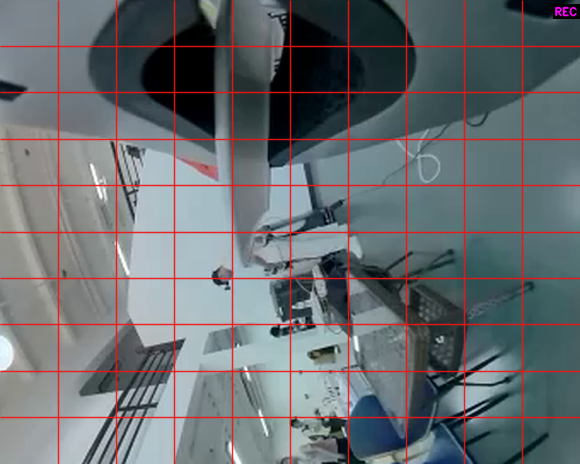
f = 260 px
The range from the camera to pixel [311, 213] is 11 feet.
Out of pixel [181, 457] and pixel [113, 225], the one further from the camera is pixel [113, 225].
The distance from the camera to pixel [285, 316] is 11 feet.
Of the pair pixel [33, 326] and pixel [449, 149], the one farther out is pixel [33, 326].
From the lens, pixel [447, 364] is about 3 feet away.
